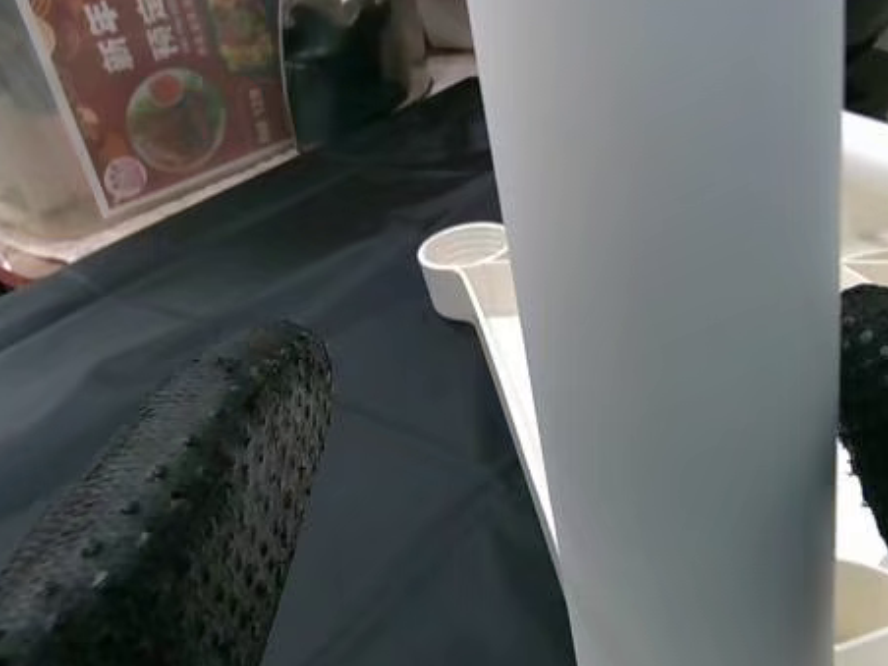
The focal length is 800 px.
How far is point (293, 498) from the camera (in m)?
0.082
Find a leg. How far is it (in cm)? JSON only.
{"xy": [655, 246], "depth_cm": 6.8}
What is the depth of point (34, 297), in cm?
56.7
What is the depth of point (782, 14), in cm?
6.2
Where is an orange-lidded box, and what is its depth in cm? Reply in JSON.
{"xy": [83, 50], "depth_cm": 62.2}
